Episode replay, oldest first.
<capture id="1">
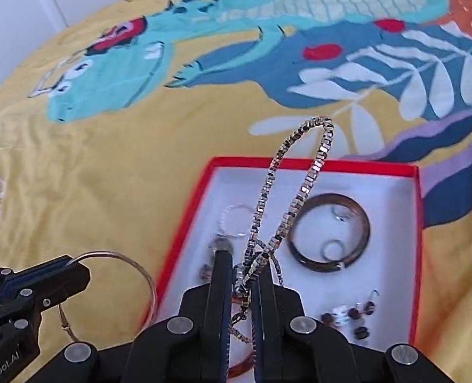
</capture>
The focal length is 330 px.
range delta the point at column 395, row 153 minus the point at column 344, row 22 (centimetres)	-18.1
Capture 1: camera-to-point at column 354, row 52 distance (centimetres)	43.2
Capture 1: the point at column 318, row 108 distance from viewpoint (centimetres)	38.1
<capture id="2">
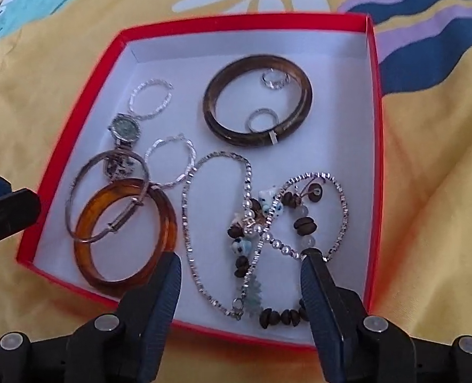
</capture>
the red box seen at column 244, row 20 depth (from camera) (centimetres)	21.7
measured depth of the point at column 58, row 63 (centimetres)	31.1
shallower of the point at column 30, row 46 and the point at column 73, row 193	point at column 73, row 193
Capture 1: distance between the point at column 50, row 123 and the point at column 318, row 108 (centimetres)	51.5
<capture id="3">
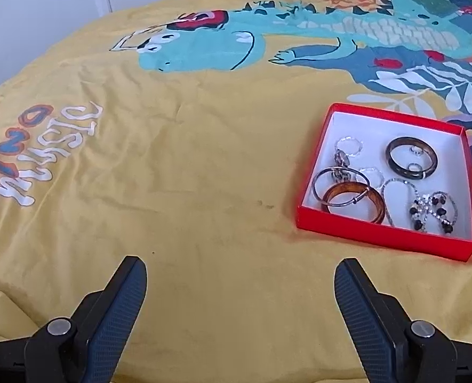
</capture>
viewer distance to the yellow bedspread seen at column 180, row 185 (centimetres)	41.7
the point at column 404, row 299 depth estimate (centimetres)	26.4
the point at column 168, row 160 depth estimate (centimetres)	46.1
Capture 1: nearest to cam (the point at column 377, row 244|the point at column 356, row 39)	point at column 377, row 244
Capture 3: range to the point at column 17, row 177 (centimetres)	46.0
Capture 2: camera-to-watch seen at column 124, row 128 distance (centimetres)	23.2
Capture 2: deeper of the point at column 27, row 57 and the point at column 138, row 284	point at column 27, row 57
